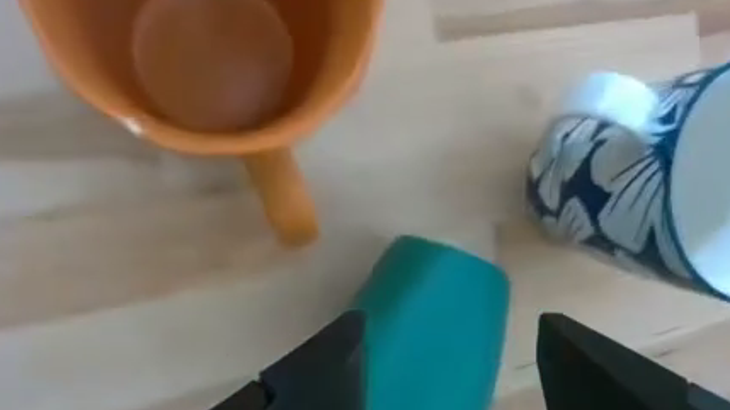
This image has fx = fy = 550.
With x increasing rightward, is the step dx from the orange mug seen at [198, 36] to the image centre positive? Yes
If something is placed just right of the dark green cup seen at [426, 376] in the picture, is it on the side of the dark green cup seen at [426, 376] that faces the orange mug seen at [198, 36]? No
